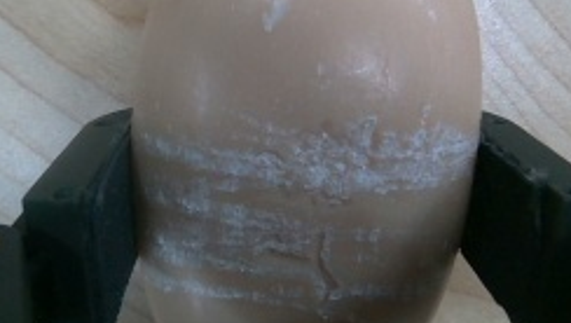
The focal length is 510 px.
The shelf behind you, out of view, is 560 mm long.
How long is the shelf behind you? The shelf behind me is 560 mm long.
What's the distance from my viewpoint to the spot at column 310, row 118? Somewhere near 0.062 m.
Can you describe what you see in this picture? A rounded tan object with bands of whitish scuff marks sits between two dark gripper fingers, above a light wood-grained surface.
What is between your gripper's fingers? A smooth, rounded tan object with whitish scuffs
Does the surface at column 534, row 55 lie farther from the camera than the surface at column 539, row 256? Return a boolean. true
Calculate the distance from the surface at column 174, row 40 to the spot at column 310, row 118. I'd say 0.020 m.
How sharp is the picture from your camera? It is somewhat soft and grainy, with little fine detail.
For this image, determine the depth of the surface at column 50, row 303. Depth: 0.063 m.
